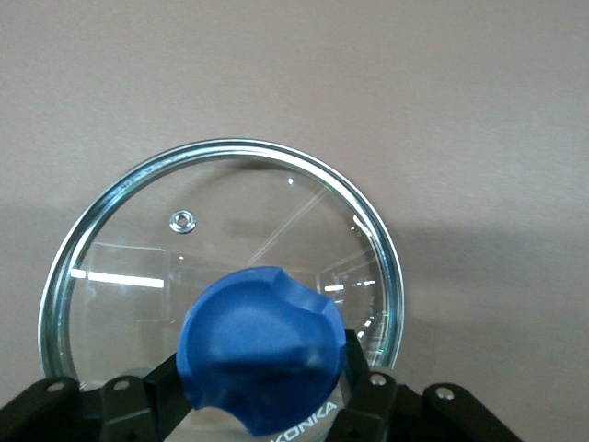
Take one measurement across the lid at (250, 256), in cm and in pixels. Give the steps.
True size ≈ 17.7 cm
Edge pixels: (50, 272), (393, 246)
Size in the image = √((393 - 50)² + (272 - 246)²) = 344 px
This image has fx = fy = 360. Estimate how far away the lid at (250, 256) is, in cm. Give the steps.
Distance = focal length × true size / size in the image = 360 × 17.7 / 344 = 18.5 cm
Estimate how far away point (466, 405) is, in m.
0.100
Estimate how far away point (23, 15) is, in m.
0.199
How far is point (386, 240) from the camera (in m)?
0.195
